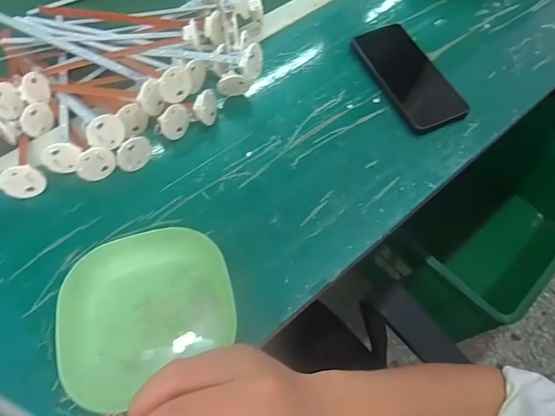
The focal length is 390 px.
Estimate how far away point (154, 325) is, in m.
0.327
